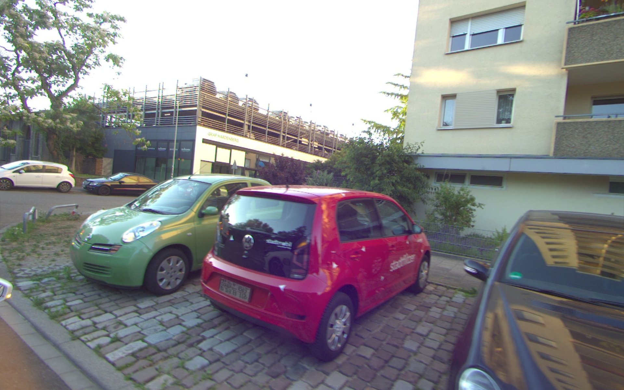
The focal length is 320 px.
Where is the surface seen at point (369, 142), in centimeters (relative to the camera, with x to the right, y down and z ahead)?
(207, -220, 1197)

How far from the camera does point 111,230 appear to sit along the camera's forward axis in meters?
3.96

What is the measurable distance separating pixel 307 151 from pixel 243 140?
10.9 metres

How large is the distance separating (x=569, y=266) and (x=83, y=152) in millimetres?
35939

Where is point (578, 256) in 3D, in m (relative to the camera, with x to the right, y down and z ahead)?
(3.05, 0.58, 3.68)

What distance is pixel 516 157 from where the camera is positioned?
33.1 ft

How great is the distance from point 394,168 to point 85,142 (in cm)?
3291

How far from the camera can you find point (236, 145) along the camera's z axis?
30.8 m

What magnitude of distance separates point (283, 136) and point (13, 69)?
28620 millimetres

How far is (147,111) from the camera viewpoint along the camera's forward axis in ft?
124

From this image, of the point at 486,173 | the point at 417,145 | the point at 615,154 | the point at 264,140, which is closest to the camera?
the point at 615,154

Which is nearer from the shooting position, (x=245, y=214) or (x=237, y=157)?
(x=245, y=214)

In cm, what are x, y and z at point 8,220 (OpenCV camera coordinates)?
(-807, 44, 849)

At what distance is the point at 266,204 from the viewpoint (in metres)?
3.08

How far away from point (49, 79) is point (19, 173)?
20.7 feet

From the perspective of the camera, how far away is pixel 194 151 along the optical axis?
27.4m

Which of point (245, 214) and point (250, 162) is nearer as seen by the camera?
point (245, 214)

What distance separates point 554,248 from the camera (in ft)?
10.5

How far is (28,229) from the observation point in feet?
22.1

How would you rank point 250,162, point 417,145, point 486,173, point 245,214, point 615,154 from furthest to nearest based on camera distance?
point 250,162
point 417,145
point 486,173
point 615,154
point 245,214

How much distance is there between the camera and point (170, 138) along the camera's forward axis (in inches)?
1150

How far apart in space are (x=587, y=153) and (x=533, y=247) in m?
8.70

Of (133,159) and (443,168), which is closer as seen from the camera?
(443,168)
